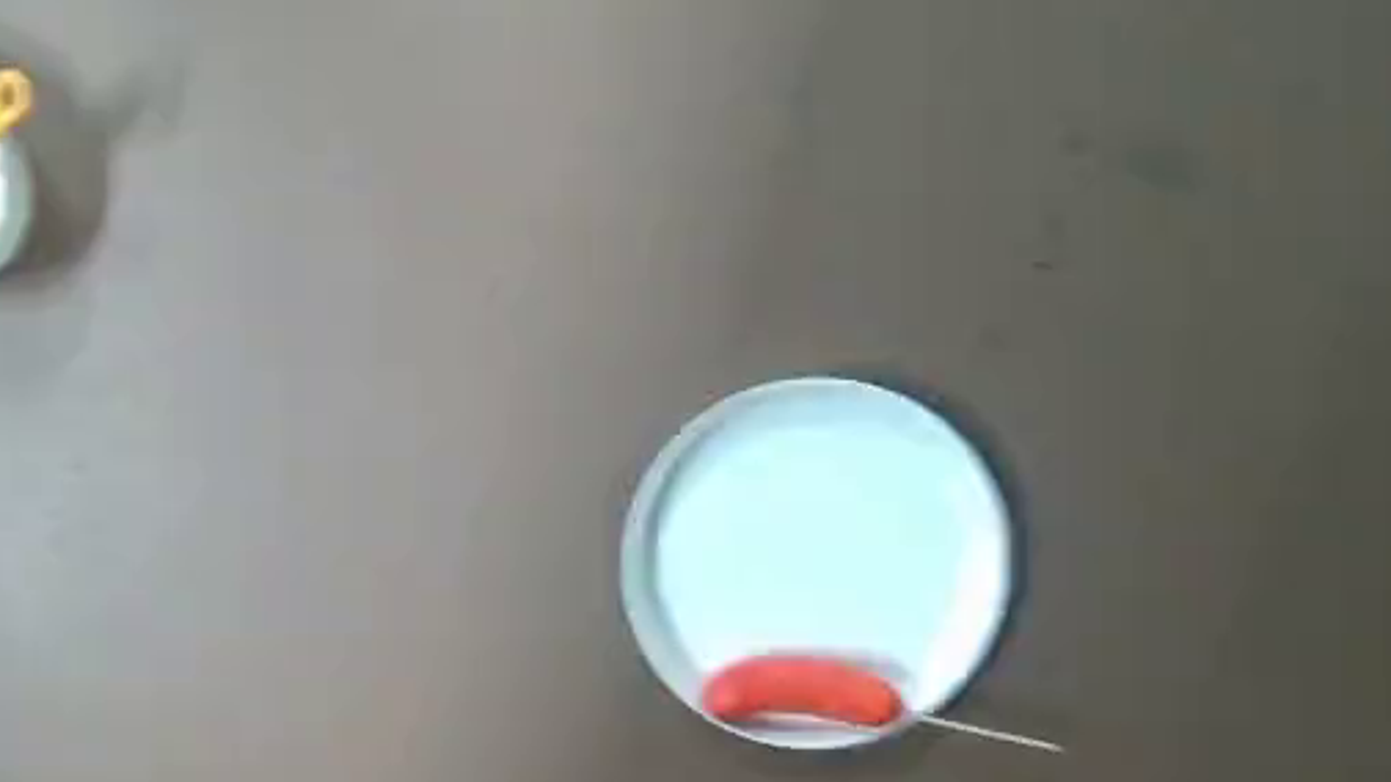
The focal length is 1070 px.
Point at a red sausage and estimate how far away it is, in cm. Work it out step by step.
Position in the image: (767, 684)
Edges: (706, 685), (896, 693)
Apparent size = √((896 − 706)² + (693 − 685)²) = 190 px
True size ≈ 9.2 cm
Distance from the camera = focal length × true size ÷ apparent size = 1070 × 9.2 ÷ 190 = 51.8 cm
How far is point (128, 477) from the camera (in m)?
0.553
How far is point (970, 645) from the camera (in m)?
0.522
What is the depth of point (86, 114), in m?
0.523
